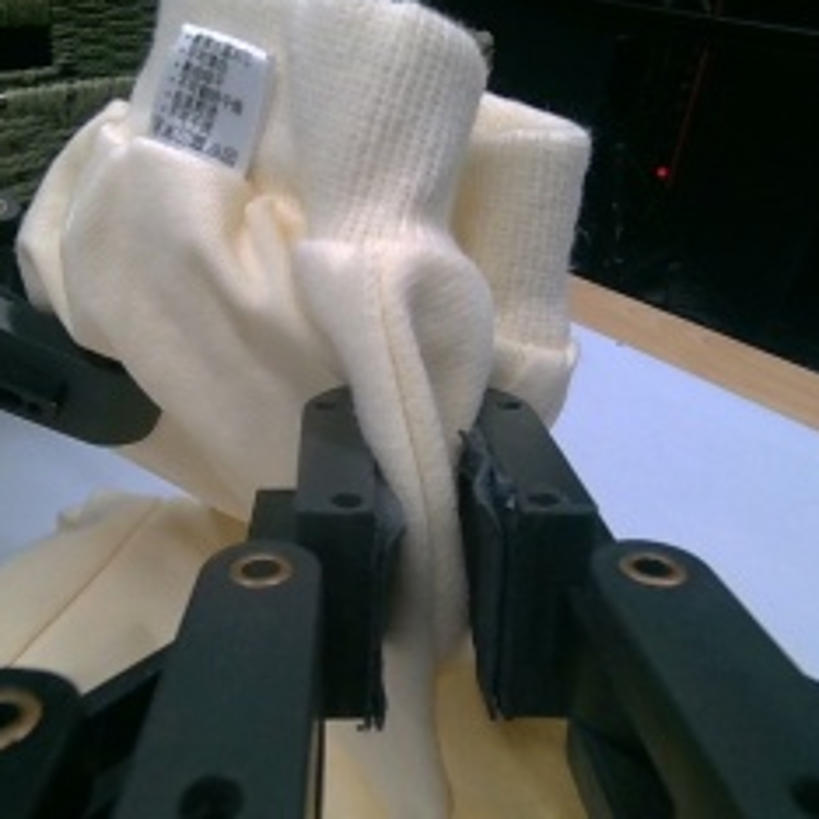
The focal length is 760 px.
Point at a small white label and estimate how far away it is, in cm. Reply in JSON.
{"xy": [208, 85], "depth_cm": 9.8}
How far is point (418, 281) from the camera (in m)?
0.087
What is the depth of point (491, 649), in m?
0.077
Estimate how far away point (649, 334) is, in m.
0.446
